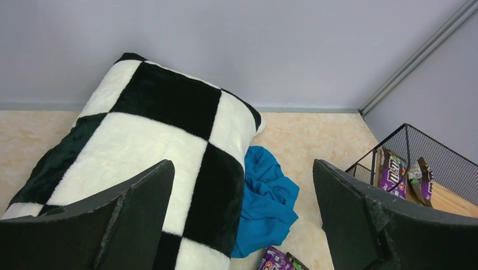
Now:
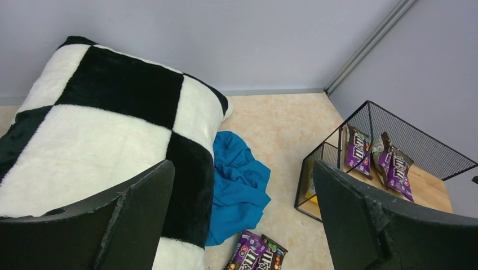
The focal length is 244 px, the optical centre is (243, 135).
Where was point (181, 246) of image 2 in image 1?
[210, 252]
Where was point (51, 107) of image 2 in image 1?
[106, 114]
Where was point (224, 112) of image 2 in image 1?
[257, 127]
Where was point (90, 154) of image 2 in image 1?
[135, 158]
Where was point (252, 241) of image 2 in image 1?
[277, 258]
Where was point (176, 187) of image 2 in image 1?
[208, 195]
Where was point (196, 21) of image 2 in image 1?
[236, 41]
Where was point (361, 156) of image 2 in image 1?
[396, 180]
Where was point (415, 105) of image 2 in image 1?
[461, 131]
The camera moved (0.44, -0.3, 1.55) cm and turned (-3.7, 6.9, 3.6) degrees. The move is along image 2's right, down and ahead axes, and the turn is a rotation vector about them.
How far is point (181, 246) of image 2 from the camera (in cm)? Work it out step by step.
In image 1: (210, 252)
Lens distortion: small
Corrected for the turn = (210, 252) rotated by (3.7, -6.9, -3.6) degrees = (188, 238)
Disparity in y = 238 - 246 = -8 px, too small to triangulate
Depth: about 29.7 cm
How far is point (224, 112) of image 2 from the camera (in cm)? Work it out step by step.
In image 1: (257, 127)
Lens distortion: small
Corrected for the turn = (257, 127) rotated by (3.7, -6.9, -3.6) degrees = (227, 111)
Disparity in x = 227 - 224 = 3 px, too small to triangulate
Depth: about 55.7 cm
